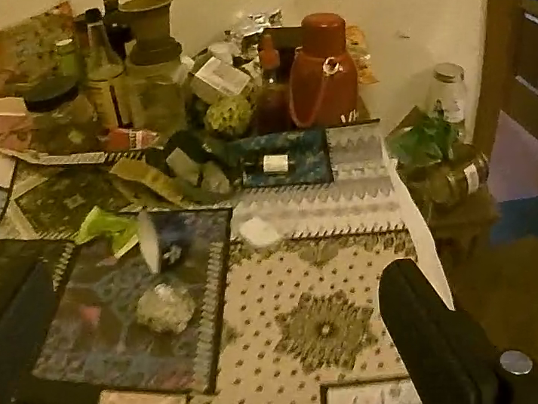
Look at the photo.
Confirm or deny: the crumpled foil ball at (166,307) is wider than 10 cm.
No.
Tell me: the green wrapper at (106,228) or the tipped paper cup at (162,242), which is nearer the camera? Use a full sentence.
Between the tipped paper cup at (162,242) and the green wrapper at (106,228), the nearer to the camera turns out to be the tipped paper cup.
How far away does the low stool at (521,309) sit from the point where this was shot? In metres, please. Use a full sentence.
Relative to the camera, the low stool at (521,309) sits at a depth of 0.641 m.
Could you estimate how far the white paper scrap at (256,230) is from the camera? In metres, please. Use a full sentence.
The white paper scrap at (256,230) sits 0.558 m from the camera.
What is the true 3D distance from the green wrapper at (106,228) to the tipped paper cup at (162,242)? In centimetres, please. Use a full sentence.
The green wrapper at (106,228) and the tipped paper cup at (162,242) sit about 11.8 cm from each other.
